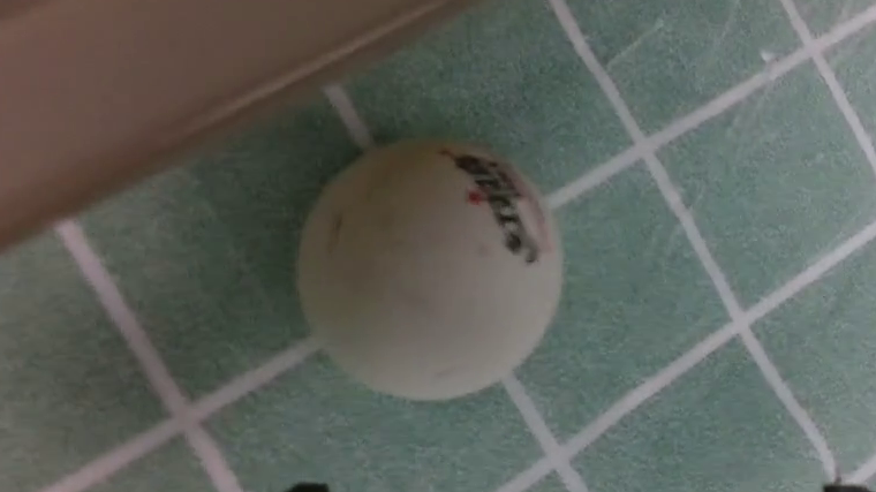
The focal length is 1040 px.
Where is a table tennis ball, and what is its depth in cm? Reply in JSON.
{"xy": [430, 246], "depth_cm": 14.4}
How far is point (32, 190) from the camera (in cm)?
7.3
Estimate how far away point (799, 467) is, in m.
0.205
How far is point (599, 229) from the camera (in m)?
0.196
